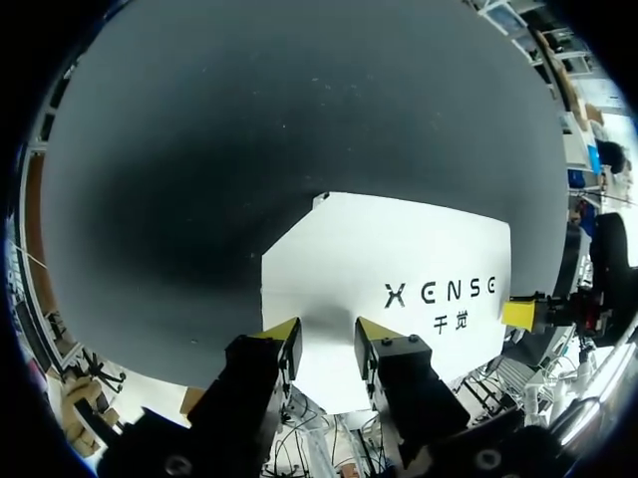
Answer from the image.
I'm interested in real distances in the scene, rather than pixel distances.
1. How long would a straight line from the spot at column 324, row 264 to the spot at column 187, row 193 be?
12.4 cm.
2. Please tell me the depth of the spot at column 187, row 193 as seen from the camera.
13.9 cm.
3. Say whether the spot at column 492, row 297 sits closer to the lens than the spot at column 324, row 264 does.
No.
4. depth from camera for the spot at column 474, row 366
14.7 cm.
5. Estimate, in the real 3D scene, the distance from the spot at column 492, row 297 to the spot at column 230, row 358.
21.9 cm.
